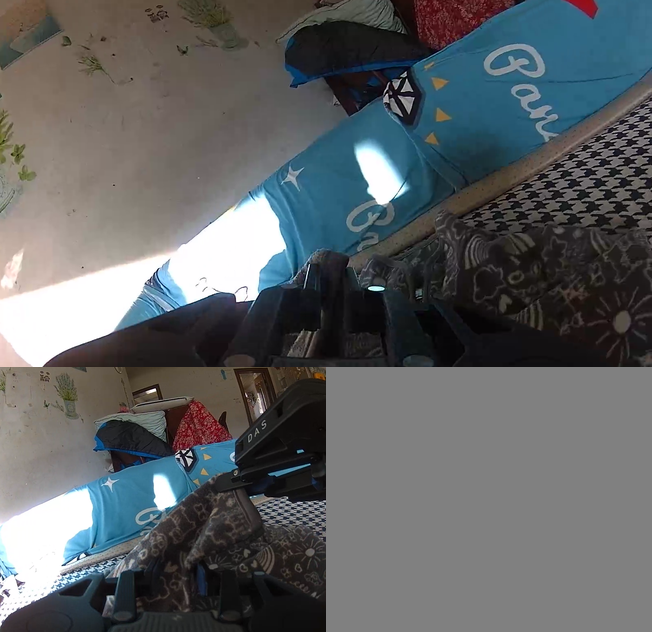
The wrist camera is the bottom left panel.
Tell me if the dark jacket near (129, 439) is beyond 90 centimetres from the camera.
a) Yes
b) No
a
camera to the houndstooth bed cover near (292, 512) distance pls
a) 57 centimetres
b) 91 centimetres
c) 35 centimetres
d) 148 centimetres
c
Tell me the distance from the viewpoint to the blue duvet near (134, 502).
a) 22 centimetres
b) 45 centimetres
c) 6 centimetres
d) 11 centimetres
b
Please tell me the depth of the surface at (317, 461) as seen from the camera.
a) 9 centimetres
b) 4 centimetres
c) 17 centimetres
a
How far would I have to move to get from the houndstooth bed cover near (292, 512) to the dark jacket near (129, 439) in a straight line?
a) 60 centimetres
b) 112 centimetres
b
